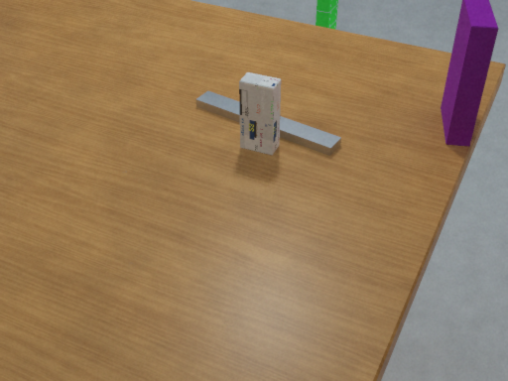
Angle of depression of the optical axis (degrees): 38 deg
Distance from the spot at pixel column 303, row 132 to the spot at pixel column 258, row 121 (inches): 2.3 in
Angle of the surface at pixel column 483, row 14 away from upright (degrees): 90 deg
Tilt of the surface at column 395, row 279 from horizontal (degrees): 0 deg
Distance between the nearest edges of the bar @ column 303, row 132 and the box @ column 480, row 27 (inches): 4.3 in
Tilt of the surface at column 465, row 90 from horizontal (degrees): 90 deg
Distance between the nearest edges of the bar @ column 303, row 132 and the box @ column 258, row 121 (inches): 0.5 in
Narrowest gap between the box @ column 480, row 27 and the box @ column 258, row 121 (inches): 6.8 in
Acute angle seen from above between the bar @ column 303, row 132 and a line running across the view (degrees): 34 deg
